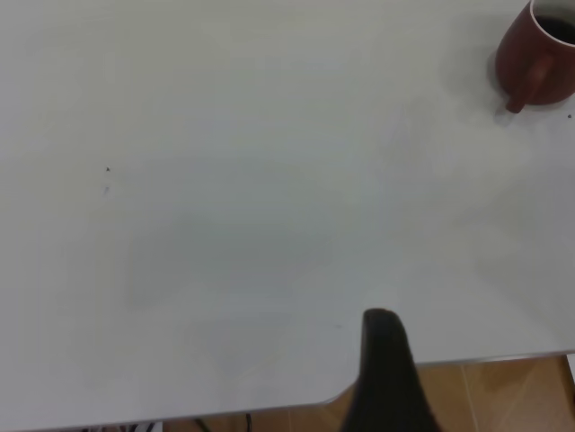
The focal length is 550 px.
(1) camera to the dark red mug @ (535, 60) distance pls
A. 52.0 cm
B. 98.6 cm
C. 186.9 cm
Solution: A
